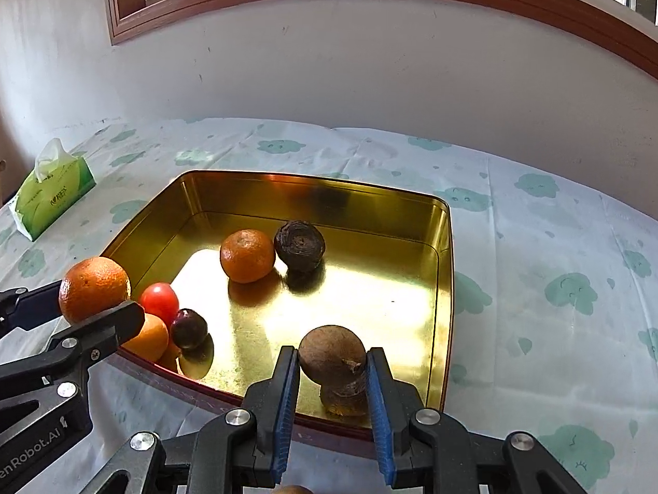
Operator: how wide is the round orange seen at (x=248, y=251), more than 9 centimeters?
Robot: no
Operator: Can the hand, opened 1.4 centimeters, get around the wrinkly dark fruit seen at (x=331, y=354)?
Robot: no
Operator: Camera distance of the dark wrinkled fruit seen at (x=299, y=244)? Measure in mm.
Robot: 230 millimeters
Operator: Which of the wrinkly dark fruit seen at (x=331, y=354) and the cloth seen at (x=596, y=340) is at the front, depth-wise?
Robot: the wrinkly dark fruit
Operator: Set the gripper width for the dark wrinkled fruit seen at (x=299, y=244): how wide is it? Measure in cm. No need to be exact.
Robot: 4 centimeters
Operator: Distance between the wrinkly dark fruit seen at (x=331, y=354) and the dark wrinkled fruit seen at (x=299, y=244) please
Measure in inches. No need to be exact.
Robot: 5 inches
